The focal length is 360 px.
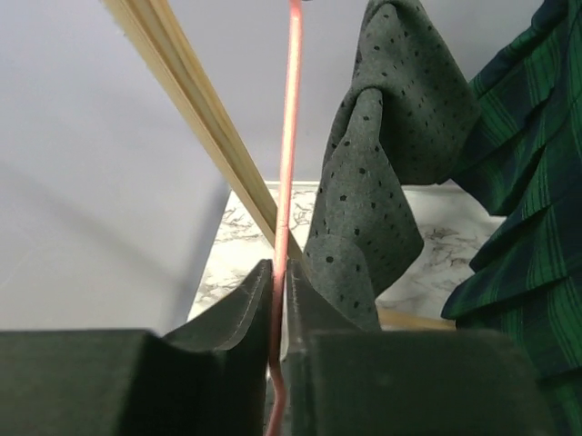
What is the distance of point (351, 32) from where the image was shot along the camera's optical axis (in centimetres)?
42.8

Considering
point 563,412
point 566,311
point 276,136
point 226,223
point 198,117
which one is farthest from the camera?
point 226,223

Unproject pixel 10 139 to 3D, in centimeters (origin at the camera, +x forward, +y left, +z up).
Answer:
(35.6, 28.7, 8.4)

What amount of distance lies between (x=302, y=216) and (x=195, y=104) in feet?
1.571

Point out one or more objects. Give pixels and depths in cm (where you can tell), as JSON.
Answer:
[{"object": "marble table", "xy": [436, 263], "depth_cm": 56.4}, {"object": "green plaid skirt", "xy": [527, 191], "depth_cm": 29.9}, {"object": "pink hanger", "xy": [290, 136]}, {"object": "wooden rack post", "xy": [195, 109], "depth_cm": 20.2}, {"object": "grey dotted skirt", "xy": [382, 173]}]

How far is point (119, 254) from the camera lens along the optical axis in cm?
50.0

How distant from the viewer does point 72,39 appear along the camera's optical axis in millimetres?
415

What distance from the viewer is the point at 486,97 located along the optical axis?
0.376 metres

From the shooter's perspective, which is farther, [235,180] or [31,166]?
[31,166]

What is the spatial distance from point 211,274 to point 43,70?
396 mm

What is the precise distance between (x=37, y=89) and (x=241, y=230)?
1.276ft

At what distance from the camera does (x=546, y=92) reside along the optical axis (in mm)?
302

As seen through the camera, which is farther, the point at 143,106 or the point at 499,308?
the point at 143,106

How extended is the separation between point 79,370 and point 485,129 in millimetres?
451

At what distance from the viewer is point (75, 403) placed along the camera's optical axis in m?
0.030

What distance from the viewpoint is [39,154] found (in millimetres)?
385

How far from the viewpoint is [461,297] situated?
1.351 feet

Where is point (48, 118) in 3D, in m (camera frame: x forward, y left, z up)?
(0.392, 0.273, 0.116)
